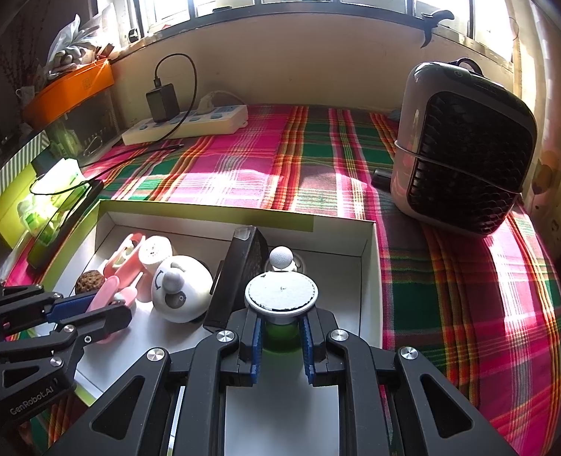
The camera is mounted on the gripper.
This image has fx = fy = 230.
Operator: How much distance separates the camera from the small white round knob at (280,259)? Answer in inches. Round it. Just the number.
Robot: 5
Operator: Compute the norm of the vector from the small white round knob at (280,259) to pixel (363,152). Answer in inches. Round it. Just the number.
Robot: 8
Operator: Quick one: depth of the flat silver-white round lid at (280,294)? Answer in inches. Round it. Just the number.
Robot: 4
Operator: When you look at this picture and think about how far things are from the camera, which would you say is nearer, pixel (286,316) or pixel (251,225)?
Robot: pixel (286,316)
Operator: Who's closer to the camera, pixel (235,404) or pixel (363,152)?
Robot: pixel (235,404)
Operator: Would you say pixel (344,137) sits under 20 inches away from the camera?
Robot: Yes.
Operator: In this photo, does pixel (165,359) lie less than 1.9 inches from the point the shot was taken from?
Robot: No.
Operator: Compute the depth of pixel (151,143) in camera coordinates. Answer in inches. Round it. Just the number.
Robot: 14
